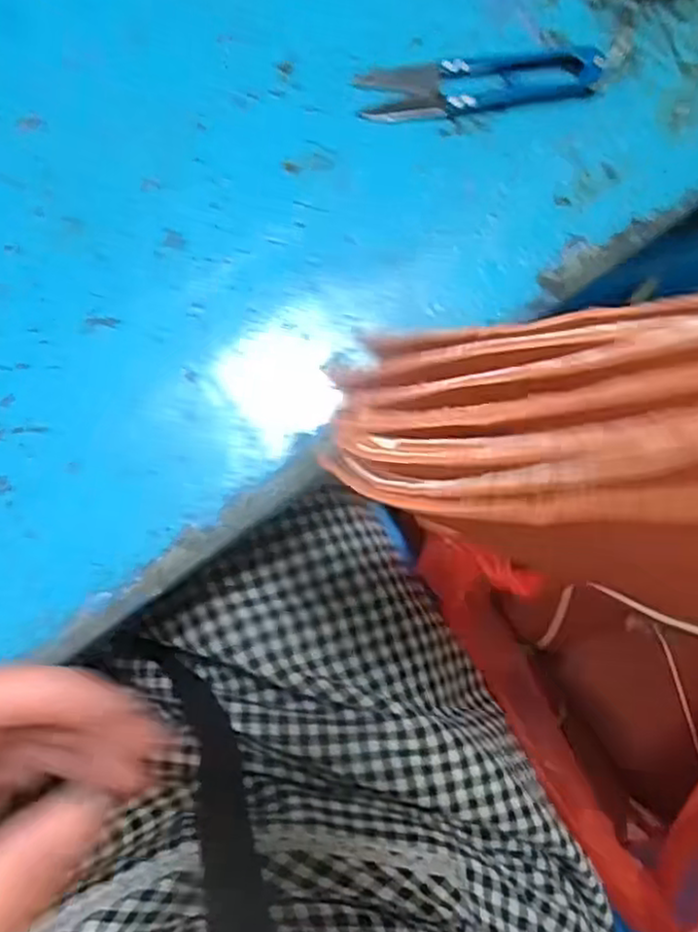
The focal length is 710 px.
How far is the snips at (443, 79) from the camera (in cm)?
29.6
